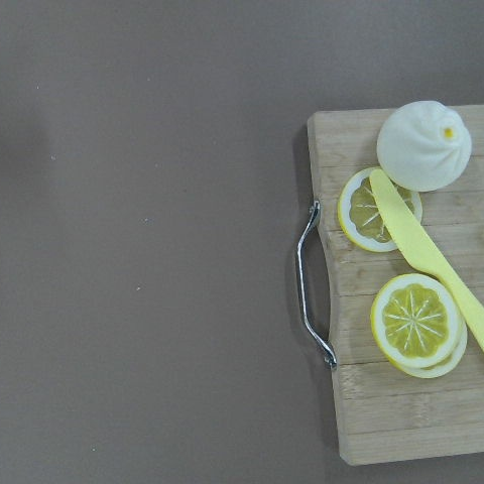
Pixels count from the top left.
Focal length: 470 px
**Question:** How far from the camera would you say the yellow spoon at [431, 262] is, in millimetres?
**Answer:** 310

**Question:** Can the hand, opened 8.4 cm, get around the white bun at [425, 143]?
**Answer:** yes

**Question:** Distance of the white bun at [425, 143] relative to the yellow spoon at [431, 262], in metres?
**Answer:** 0.078

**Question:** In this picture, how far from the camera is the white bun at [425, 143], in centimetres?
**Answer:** 29.1

